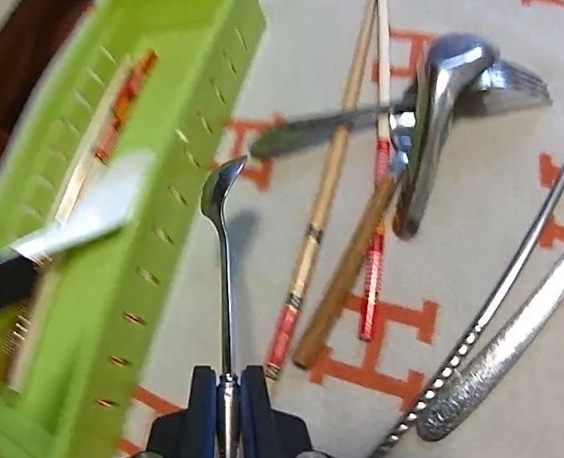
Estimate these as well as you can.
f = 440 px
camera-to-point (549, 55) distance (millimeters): 188
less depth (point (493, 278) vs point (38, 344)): point (493, 278)
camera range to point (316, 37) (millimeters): 240
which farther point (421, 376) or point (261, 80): point (261, 80)
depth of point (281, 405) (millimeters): 168
